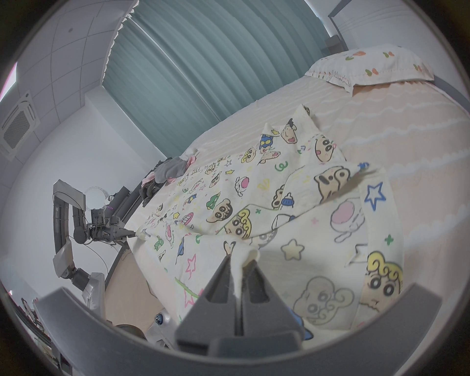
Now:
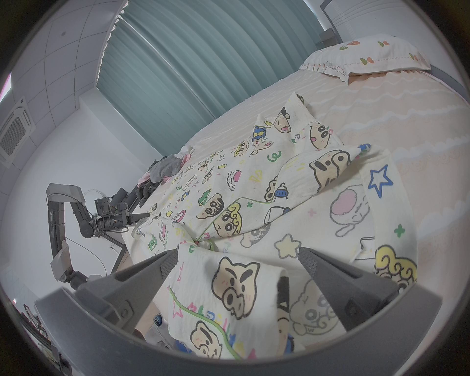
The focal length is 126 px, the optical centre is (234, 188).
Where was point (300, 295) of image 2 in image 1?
[303, 292]
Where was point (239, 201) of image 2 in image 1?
[249, 207]
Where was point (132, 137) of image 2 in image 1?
[136, 136]
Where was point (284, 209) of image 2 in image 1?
[290, 217]
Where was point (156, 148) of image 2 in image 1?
[158, 148]
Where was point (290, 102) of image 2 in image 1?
[297, 113]
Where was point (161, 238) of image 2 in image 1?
[168, 238]
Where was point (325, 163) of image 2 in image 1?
[328, 178]
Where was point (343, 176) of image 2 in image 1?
[343, 189]
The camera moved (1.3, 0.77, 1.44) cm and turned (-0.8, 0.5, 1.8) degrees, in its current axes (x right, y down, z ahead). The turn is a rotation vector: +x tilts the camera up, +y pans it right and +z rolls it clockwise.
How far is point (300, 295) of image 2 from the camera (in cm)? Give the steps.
In image 1: (303, 292)
Lens distortion: too large to triangulate
Depth: about 6.8 cm
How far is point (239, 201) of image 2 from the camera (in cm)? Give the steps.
In image 1: (249, 207)
Lens distortion: small
Without the rotation = (249, 207) rotated by (0.8, -0.5, -1.8) degrees = (248, 205)
Shift in x = 248 - 239 = 9 px, too small to triangulate
Depth: about 16.4 cm
